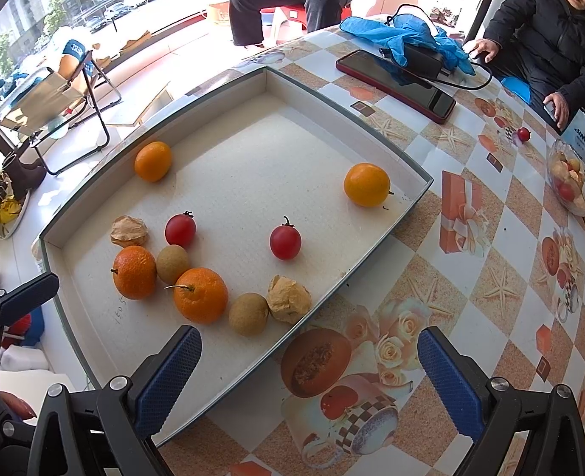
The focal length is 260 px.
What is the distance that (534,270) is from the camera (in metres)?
0.187

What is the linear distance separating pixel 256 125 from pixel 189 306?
0.181 metres

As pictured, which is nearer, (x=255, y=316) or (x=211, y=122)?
(x=255, y=316)

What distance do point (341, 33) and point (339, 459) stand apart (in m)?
0.544

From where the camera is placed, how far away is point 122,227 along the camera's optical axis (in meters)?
0.170

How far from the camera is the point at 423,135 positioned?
249 mm

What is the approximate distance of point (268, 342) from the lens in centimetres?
16.5

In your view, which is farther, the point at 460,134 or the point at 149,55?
the point at 149,55

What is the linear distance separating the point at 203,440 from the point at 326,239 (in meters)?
0.176

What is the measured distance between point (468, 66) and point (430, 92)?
0.137 meters

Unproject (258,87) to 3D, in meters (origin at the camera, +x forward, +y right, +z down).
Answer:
(0.253, -0.039, -0.165)

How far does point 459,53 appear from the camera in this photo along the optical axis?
10.85 inches

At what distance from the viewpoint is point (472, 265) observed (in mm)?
189

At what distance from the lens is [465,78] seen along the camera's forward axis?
0.320m

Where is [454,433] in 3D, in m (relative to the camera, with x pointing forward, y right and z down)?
(0.134, 0.127, 0.154)

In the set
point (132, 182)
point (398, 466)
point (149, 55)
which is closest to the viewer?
point (398, 466)

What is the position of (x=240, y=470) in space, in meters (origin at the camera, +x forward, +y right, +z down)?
(0.128, -0.041, 0.162)

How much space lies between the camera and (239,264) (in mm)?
185

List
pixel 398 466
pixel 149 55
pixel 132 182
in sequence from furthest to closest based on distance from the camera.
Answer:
pixel 149 55 → pixel 132 182 → pixel 398 466

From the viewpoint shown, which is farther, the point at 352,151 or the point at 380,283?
the point at 352,151

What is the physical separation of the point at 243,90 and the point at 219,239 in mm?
164

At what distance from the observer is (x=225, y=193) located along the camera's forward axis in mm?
209

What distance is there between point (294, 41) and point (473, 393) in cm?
43.9
